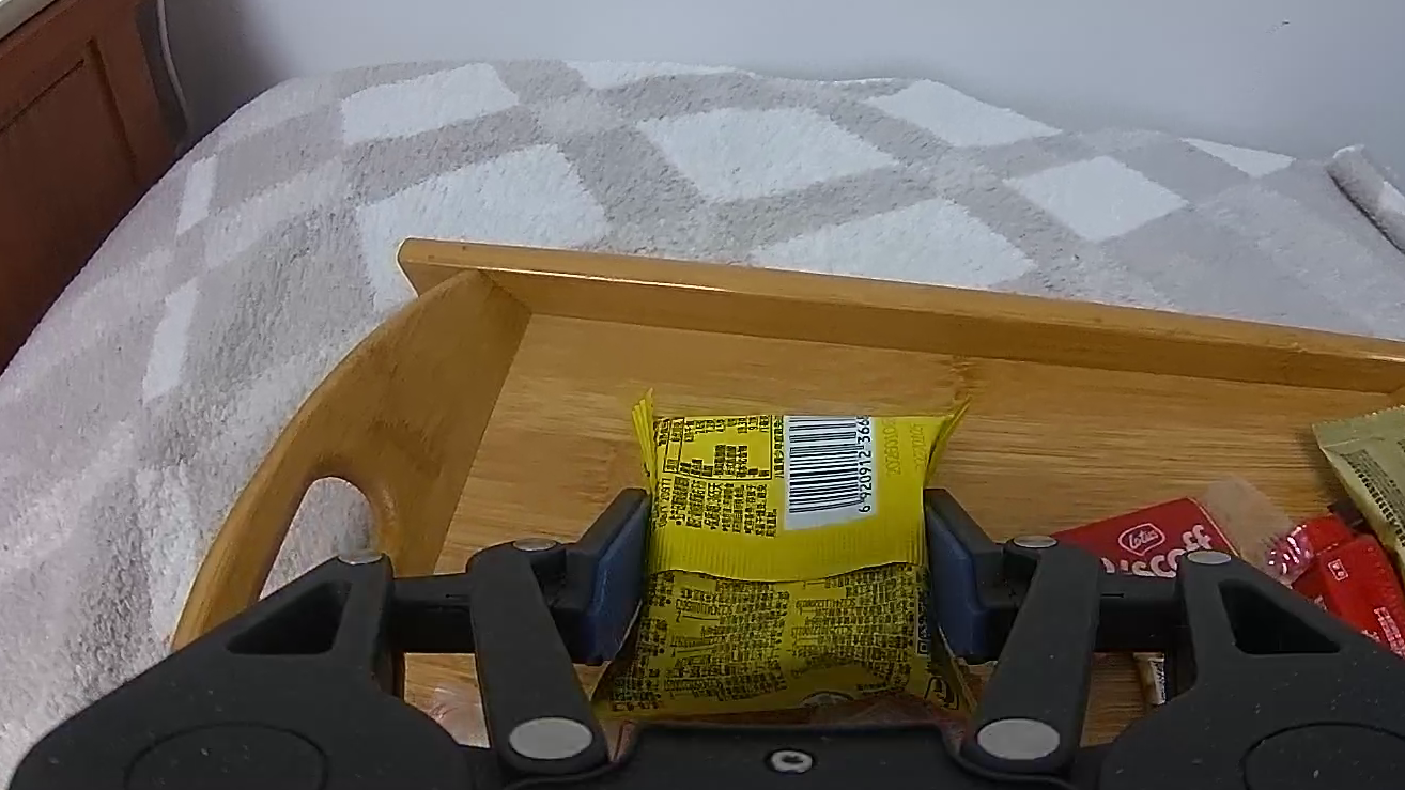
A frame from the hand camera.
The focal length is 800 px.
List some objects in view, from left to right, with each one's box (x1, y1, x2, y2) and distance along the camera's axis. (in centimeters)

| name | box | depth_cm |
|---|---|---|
| gold snack packet | [595, 396, 960, 716] | 13.1 |
| red snack wrapper | [1054, 498, 1234, 578] | 17.5 |

